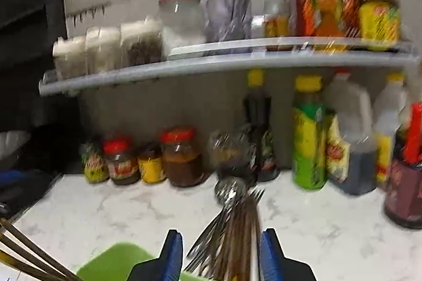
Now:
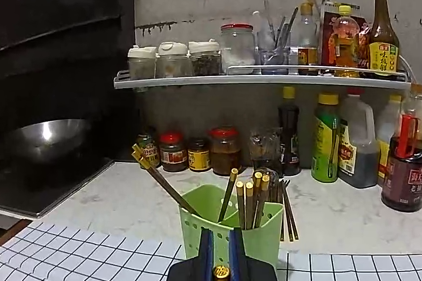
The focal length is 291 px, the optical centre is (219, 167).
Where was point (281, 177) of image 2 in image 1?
[253, 187]
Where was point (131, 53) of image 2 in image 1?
[56, 50]
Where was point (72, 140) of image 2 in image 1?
[8, 159]
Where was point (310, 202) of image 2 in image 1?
[289, 226]
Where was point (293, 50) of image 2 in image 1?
[256, 22]
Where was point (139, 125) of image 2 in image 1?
[83, 132]
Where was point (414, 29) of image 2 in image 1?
out of view
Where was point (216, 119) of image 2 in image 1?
[169, 118]
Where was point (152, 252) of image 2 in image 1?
out of view
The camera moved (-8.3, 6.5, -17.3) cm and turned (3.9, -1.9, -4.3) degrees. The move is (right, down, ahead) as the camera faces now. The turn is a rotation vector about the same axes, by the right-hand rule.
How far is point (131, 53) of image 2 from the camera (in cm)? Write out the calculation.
Match in image 1: (56, 50)
Lens distortion: too large to triangulate
Depth by eye ≈ 74.9 cm
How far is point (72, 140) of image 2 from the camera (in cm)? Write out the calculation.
Match in image 1: (8, 159)
Lens distortion: too large to triangulate
Depth by eye ≈ 79.9 cm
